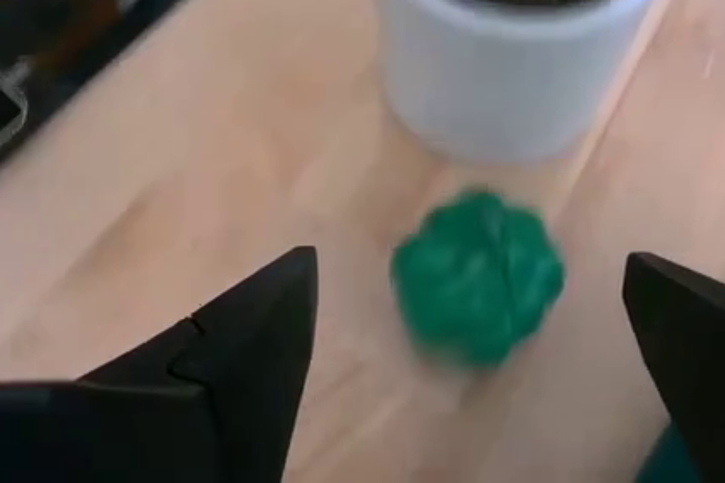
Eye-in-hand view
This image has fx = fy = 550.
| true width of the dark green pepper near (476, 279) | 4.9 cm |
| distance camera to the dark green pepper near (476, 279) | 14.2 cm |
